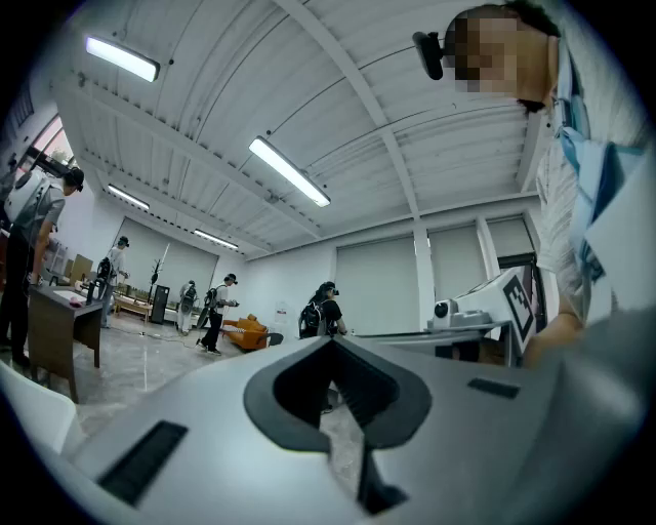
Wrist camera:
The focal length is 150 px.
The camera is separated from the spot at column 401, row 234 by 2.522 m.
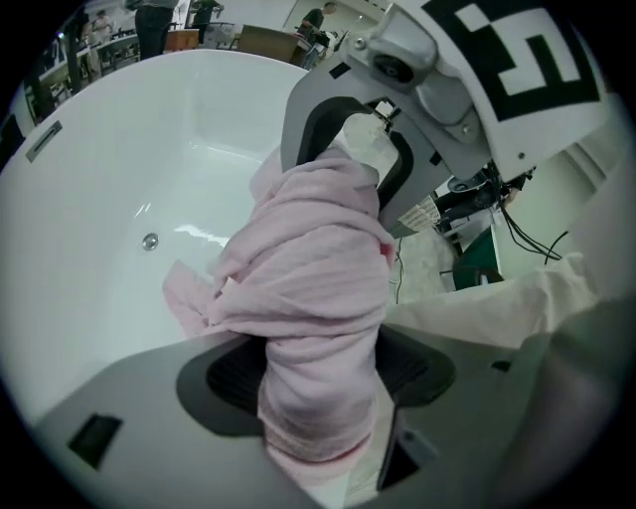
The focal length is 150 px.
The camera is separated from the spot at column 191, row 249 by 0.481 m.
